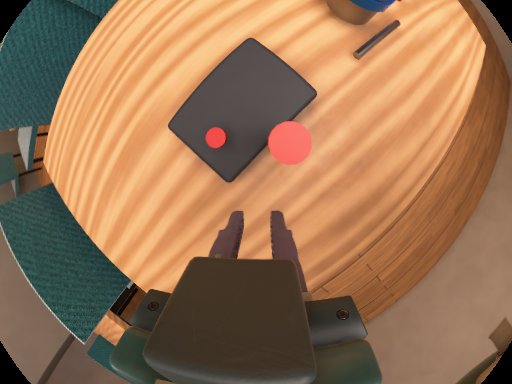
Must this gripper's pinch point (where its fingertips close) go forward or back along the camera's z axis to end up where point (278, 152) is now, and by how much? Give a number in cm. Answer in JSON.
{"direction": "back", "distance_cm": 4.9}

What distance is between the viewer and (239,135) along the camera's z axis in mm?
222

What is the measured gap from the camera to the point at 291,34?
0.672 ft

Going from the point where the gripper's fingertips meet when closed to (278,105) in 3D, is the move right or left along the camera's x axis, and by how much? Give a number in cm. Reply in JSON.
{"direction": "right", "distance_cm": 2.8}

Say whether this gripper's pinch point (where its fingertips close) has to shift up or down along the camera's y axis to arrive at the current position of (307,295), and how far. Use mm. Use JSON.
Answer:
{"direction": "down", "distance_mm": 19}

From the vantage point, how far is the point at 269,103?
20.8 centimetres

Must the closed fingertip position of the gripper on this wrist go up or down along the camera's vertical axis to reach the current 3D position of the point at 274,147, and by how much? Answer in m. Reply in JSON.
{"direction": "up", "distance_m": 0.055}

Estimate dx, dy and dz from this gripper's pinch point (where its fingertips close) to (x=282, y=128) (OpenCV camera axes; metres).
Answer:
(0.016, -0.068, -0.054)

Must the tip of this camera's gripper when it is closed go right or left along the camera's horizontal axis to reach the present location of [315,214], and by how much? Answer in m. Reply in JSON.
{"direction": "right", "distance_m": 0.101}

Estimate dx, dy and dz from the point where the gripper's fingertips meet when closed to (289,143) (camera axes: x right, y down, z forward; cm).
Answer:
(2.1, -5.8, -5.1)

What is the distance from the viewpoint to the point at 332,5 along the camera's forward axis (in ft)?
0.532

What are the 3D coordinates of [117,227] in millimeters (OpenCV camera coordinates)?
(-325, 83, 325)

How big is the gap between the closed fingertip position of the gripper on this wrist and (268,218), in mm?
134

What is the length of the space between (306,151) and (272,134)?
0.026 m

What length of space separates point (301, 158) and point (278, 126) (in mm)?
27

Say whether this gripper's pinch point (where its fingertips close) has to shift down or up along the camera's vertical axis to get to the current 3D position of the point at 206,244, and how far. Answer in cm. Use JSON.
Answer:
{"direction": "down", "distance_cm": 7.5}

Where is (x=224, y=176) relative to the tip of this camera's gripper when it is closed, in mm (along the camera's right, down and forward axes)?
(-44, -46, 72)

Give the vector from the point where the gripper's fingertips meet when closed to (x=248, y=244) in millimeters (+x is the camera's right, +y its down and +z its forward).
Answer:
(-15, 70, 148)

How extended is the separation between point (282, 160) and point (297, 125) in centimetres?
2.6

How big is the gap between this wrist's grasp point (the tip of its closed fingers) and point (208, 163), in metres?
0.115
